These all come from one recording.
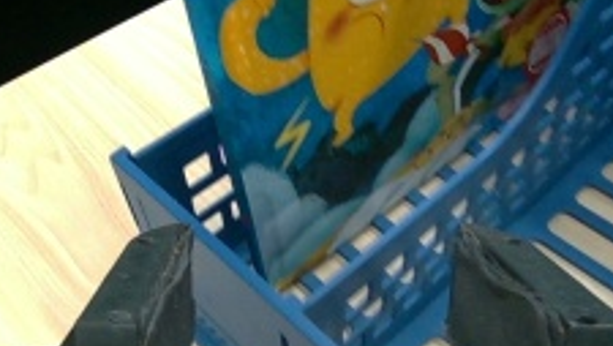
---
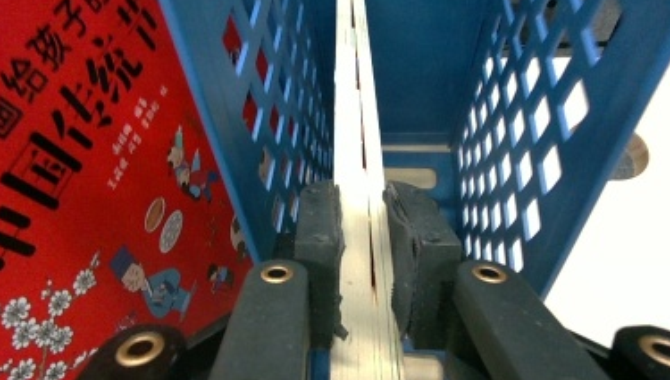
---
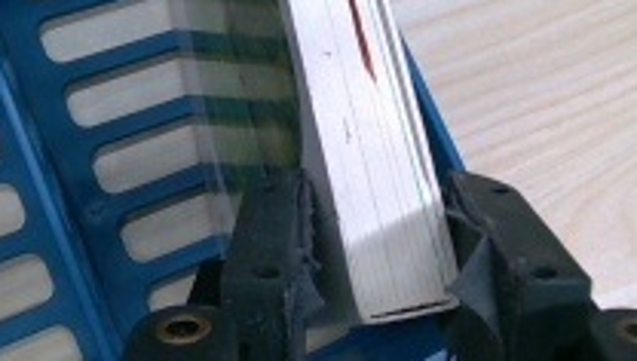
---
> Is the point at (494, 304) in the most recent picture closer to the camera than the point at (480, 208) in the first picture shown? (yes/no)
Yes
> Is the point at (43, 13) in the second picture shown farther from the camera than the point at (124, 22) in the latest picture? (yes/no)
No
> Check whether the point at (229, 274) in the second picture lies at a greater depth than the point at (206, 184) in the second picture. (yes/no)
Yes
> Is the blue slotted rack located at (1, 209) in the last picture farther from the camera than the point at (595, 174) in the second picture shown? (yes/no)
Yes
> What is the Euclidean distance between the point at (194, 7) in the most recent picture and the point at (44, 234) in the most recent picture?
Approx. 8.7 centimeters
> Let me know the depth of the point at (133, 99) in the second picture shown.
Approx. 12.6 centimeters
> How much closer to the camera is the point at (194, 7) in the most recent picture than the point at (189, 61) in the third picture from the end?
16.4 centimeters
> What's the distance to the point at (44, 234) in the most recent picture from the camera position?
Approx. 20.6 centimeters
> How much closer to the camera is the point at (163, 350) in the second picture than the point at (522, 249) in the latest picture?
2.8 centimeters
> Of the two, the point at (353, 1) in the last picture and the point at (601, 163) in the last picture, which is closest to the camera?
The point at (353, 1) in the last picture
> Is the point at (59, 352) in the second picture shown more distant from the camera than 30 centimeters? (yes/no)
No
